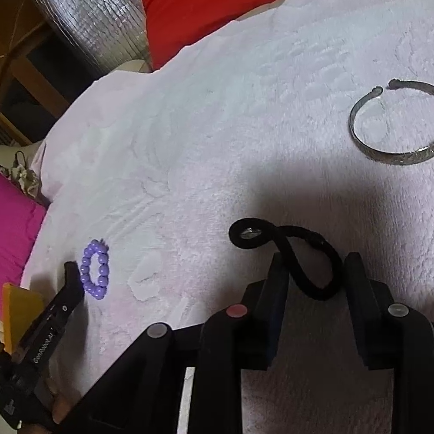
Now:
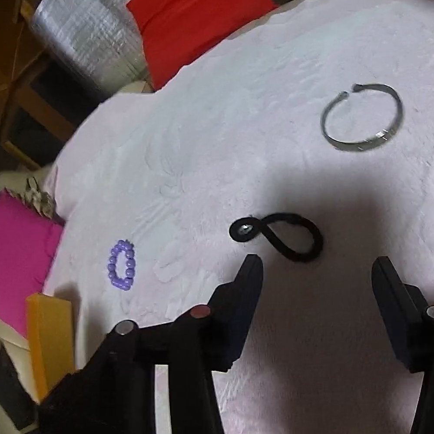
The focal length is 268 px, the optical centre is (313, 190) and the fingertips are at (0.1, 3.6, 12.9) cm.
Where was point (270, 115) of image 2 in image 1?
[282, 107]
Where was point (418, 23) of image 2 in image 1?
out of view
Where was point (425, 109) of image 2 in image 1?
out of view
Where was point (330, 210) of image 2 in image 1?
[357, 236]
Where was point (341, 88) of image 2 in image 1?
[373, 83]
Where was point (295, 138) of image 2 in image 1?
[313, 139]
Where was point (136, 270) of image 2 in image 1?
[109, 278]
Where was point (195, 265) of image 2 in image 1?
[176, 288]
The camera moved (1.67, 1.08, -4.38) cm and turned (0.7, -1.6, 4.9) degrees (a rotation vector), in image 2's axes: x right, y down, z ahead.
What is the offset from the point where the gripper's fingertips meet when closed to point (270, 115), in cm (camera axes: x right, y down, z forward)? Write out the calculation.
In image 1: (282, 107)
Lens distortion: too large to triangulate
Estimated depth ≈ 23.9 cm
Right of the camera ≈ -4.0 cm
Down from the camera ≈ -7.0 cm
From the fingertips = (right, down, depth) - fingertips = (-4.0, -7.0, 23.9) - (0.1, 3.6, 12.9) = (-4.1, -10.6, 11.0) cm
Would the fingertips close on that exact spot? no
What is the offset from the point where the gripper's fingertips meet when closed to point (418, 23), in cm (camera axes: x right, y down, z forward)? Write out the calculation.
In image 1: out of view, so can't triangulate
Estimated depth ≈ 22.8 cm
Right of the camera ≈ 11.1 cm
Down from the camera ≈ -17.8 cm
From the fingertips = (right, down, depth) - fingertips = (11.1, -17.8, 22.8) - (0.1, 3.6, 12.9) = (11.0, -21.4, 9.9) cm
Would the fingertips close on that exact spot? no
